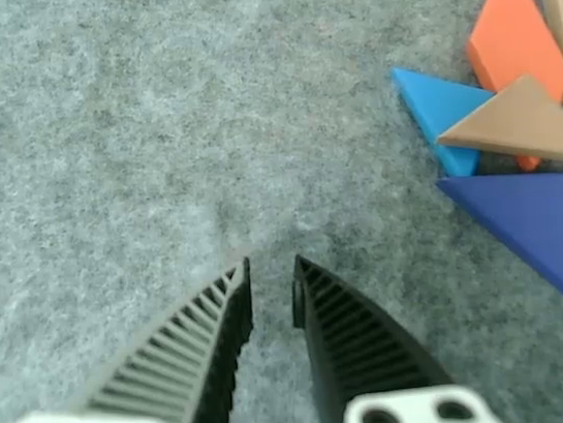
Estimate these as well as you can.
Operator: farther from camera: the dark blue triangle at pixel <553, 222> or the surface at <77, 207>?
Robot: the surface at <77, 207>
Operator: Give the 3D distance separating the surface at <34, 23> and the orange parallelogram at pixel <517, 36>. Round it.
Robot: 0.18 metres
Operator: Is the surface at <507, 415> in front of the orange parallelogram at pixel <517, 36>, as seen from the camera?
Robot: yes
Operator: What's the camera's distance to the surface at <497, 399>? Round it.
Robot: 0.13 metres
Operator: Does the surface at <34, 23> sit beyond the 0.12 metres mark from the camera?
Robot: yes
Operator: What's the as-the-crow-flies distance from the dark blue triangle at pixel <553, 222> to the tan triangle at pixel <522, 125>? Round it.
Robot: 0.03 metres
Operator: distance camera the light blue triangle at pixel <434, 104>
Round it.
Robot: 0.15 metres
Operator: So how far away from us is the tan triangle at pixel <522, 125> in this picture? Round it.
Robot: 0.14 metres
